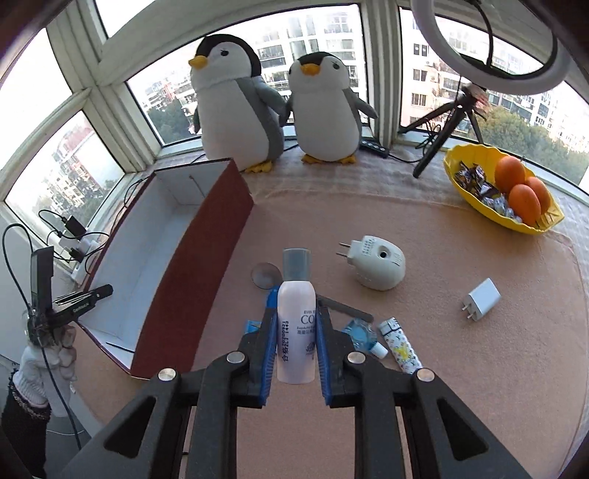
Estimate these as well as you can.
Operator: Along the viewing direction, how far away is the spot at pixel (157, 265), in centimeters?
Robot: 34.5 centimeters.
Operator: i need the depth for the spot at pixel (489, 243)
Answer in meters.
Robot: 0.250 meters.
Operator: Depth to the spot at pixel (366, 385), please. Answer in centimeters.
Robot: 6.4 centimeters.
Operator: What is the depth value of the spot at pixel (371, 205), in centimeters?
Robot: 32.5 centimeters.
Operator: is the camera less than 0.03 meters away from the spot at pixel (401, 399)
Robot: No.
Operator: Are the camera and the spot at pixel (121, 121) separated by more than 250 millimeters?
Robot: Yes.
